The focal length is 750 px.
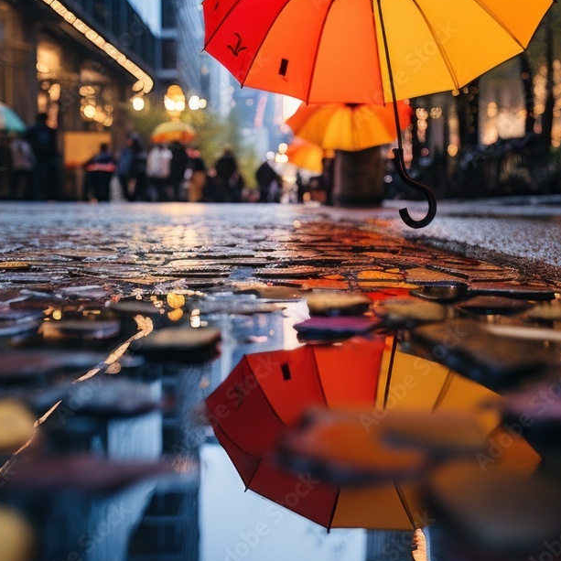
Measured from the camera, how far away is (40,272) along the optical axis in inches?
95.9

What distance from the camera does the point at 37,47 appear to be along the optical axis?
25.2m

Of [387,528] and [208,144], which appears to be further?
[208,144]

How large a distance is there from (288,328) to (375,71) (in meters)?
3.15

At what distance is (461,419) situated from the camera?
2.61 feet

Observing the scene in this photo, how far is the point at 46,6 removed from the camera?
77.0ft

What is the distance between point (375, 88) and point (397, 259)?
5.25ft

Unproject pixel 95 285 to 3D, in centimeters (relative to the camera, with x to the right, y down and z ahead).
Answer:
(-51, 1, 208)

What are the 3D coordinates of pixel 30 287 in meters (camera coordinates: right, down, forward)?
(-0.67, 0.02, 2.02)

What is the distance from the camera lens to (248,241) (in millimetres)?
4204

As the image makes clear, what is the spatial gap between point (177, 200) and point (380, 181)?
410 inches

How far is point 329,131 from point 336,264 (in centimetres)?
800

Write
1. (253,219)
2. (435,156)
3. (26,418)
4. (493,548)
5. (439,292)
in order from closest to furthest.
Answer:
(493,548) → (26,418) → (439,292) → (253,219) → (435,156)

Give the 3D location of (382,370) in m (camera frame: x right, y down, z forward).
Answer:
(0.14, 0.13, 1.05)

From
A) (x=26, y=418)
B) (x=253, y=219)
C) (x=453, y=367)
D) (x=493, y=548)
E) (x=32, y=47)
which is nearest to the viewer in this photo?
(x=493, y=548)

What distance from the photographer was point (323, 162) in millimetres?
16460

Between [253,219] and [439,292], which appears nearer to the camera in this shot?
[439,292]

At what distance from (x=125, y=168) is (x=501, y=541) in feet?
64.4

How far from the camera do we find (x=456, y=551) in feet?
1.68

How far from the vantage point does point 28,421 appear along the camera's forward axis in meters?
0.80

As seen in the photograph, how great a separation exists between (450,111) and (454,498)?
26.6 metres

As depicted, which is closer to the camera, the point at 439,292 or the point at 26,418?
the point at 26,418

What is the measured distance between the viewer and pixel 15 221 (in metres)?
6.46
